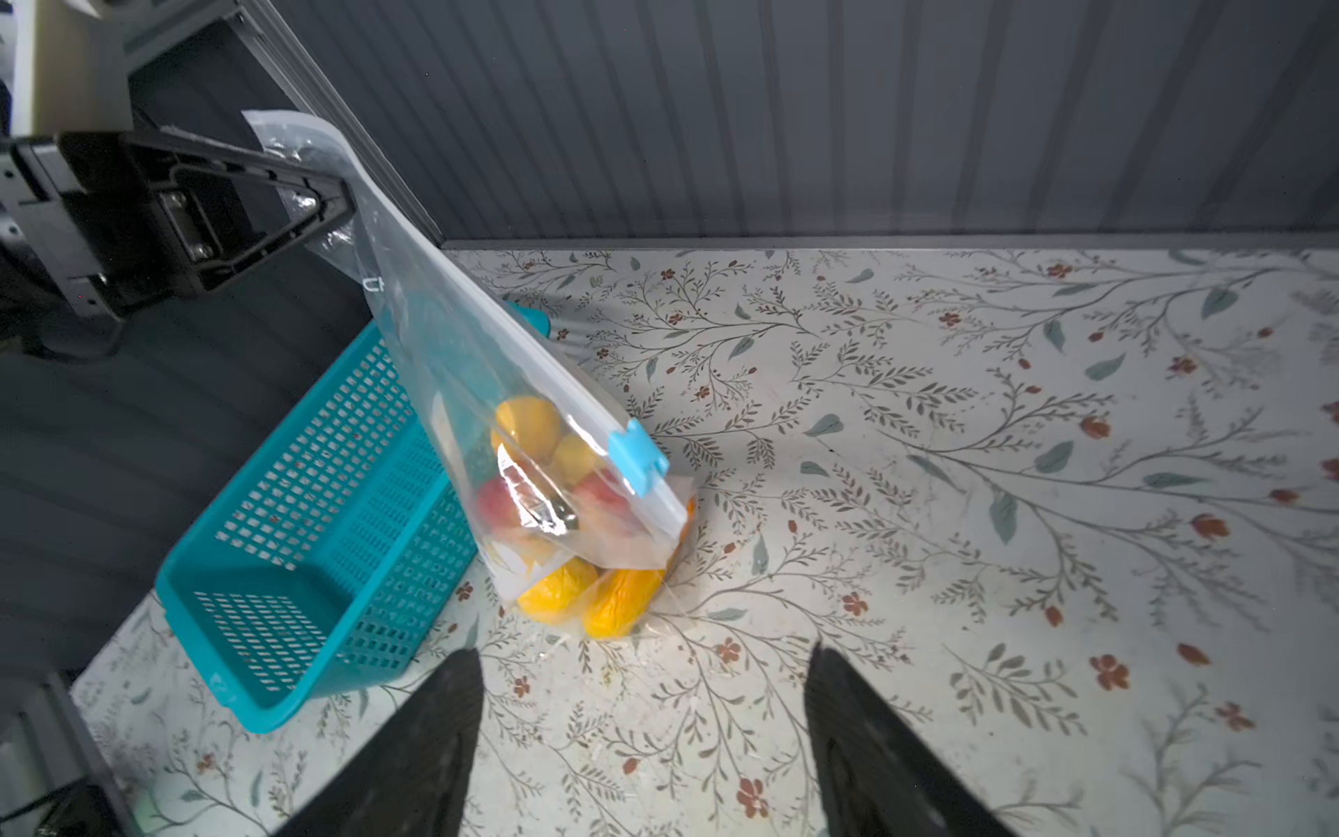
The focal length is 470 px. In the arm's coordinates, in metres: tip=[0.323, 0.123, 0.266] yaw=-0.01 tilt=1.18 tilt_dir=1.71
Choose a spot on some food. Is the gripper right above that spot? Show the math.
Food: at (546, 602)
Where the gripper would land: (780, 768)
Offset right in the image ≈ -0.122 m
Offset up in the image ≈ 0.079 m
Image right, in the arm's axes = (cos(yaw), sin(yaw)) = (cos(-0.01), sin(-0.01)) = (1.000, -0.010)
Image up, in the arm's axes = (-sin(yaw), cos(yaw)) = (0.010, 1.000)
Move = offset right × image right + offset up × image up = -0.122 × (1.000, -0.010) + 0.079 × (0.010, 1.000) = (-0.121, 0.080) m
Goal = tip + move = (0.323, 0.123) + (-0.121, 0.080) = (0.202, 0.203) m
Length of the move = √((-0.121)² + 0.080²) = 0.145 m
Lined up (within 0.02 m)? 0.145 ≥ 0.02, so no
